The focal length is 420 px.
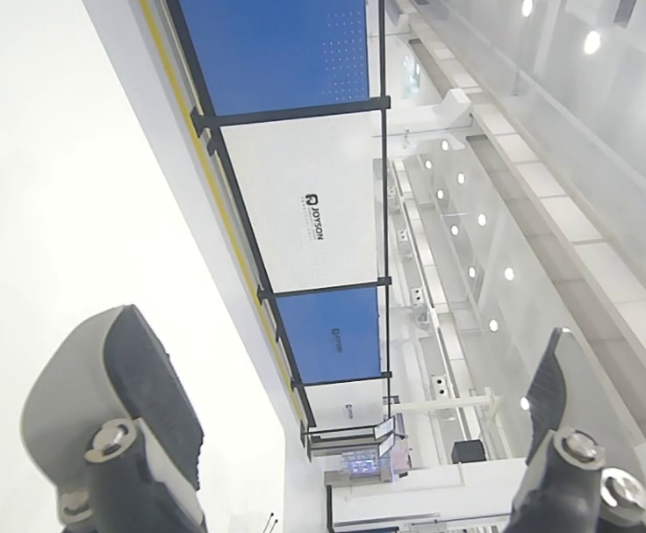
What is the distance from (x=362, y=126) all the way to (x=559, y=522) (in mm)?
2462

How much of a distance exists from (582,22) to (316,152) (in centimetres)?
351.2

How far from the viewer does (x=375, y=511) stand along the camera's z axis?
3958 mm

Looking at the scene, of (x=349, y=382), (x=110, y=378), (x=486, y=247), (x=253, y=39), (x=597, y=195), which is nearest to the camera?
(x=110, y=378)

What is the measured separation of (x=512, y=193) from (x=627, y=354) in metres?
2.626

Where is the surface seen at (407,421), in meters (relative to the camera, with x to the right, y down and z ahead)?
(1.132, 2.067, 4.946)

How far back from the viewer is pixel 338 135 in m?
2.401

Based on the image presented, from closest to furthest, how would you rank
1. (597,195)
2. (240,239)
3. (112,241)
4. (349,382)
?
(112,241) < (240,239) < (349,382) < (597,195)

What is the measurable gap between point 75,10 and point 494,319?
19.753 ft

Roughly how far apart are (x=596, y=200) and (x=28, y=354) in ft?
16.725

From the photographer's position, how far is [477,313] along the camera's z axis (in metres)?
5.828

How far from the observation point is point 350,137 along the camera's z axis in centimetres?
240.1

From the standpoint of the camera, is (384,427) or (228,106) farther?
(384,427)

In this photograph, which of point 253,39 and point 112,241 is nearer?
point 112,241

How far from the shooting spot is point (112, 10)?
67.96 inches

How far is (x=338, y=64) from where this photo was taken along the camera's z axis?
7.261 feet

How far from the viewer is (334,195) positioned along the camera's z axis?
8.506 feet

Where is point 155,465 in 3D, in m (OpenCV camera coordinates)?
(-0.033, 0.039, 0.076)

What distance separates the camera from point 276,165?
2520 millimetres

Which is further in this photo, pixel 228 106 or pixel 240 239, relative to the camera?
pixel 240 239

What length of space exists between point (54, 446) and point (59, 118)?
13.15 inches

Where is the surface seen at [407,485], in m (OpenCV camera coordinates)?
(0.946, 2.437, 4.077)

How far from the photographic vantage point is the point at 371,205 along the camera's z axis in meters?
2.626
